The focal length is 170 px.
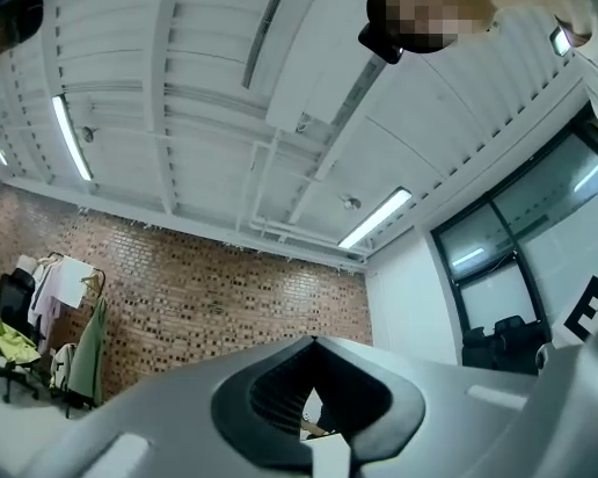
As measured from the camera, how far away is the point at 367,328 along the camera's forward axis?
2543mm

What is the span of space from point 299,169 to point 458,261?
2405 millimetres

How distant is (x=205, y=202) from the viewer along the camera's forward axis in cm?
244.4

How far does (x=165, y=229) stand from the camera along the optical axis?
221.7 cm

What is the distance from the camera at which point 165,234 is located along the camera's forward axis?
2175 mm

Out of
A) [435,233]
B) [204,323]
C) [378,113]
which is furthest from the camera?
[435,233]

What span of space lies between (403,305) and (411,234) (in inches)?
41.92

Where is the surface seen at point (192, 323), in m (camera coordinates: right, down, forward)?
(-1.255, 0.956, 1.755)

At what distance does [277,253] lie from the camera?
8.767 feet

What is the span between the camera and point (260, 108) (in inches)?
56.53

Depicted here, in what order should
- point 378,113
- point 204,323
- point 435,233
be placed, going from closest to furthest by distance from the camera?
point 378,113, point 204,323, point 435,233

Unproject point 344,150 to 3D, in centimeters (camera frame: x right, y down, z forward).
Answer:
(47.5, -95.4, 174.2)

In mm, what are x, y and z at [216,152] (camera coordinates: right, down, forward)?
(-939, -984, 1815)

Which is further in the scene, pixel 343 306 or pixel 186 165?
pixel 343 306

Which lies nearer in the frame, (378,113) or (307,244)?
(378,113)

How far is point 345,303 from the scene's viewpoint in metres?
2.67

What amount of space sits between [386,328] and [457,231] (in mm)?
1795

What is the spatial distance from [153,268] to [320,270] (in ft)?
7.94

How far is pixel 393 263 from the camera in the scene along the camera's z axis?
255.2 cm

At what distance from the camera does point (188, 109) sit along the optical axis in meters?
1.40

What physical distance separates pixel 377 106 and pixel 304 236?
183.4cm

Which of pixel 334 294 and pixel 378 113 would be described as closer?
pixel 378 113

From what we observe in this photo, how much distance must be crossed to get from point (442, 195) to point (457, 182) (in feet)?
0.86
